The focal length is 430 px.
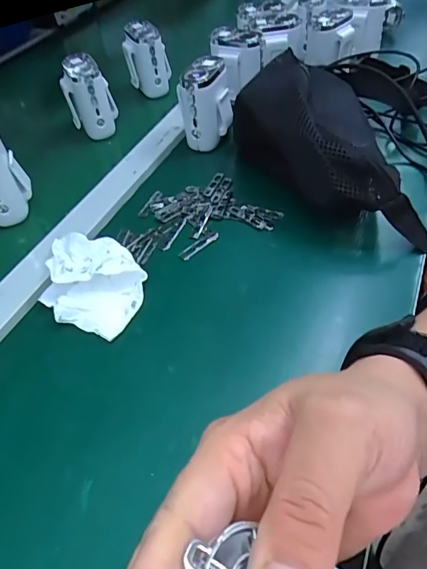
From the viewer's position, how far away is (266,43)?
1.784 ft

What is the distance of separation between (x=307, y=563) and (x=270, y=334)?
0.723 ft

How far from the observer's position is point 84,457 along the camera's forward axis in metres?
0.28

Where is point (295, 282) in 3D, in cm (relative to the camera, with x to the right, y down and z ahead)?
(6.9, -0.1, 35.8)

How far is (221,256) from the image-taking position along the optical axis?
39.0cm

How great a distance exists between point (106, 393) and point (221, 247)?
0.17 metres

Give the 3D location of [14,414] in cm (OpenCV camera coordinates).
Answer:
(-14.1, 9.1, 30.3)

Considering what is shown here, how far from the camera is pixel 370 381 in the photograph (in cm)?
15.9

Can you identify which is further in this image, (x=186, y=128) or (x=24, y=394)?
(x=186, y=128)

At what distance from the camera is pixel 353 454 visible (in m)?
0.12

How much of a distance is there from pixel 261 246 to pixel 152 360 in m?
0.15

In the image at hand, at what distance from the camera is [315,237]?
39.8 cm

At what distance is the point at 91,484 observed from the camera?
0.875ft

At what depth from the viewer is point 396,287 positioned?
36.2 cm

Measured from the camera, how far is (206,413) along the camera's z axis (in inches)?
11.42

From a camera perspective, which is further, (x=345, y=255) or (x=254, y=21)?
(x=254, y=21)

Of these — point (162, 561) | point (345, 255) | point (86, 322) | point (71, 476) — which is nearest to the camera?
point (162, 561)

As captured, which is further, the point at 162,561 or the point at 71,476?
the point at 71,476

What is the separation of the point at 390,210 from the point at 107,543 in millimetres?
317

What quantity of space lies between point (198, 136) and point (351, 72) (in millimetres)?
194

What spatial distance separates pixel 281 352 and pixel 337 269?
10.4 centimetres

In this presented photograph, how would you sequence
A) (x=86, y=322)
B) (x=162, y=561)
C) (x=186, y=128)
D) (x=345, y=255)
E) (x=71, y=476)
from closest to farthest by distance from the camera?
(x=162, y=561)
(x=71, y=476)
(x=86, y=322)
(x=345, y=255)
(x=186, y=128)

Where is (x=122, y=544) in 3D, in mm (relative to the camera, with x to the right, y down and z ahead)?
(-52, 147, 243)
